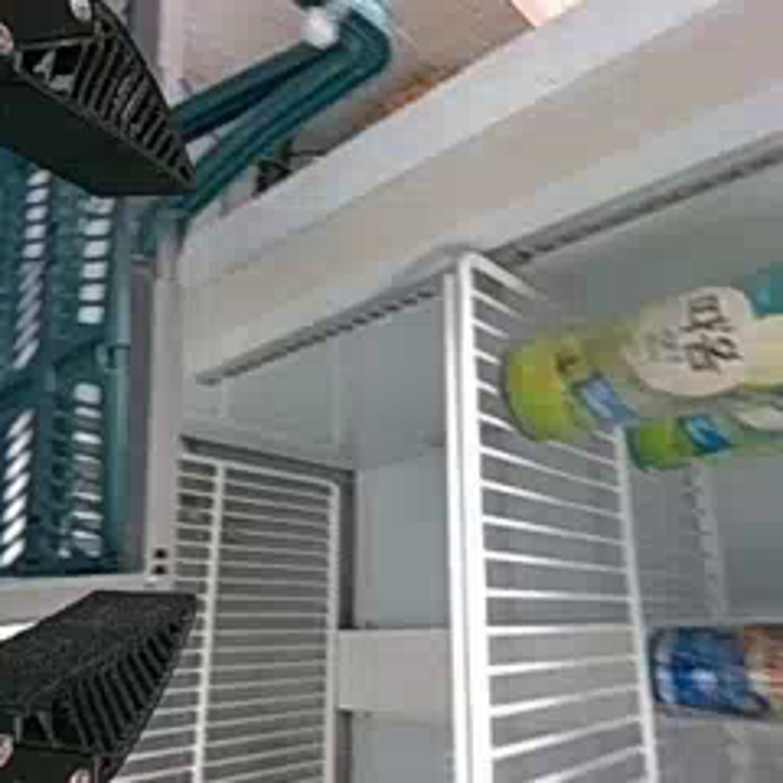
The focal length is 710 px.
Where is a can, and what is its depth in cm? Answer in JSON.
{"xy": [752, 673], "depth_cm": 38.7}
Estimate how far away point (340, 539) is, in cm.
86.2
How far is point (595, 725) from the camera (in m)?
0.387
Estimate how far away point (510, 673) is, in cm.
33.0
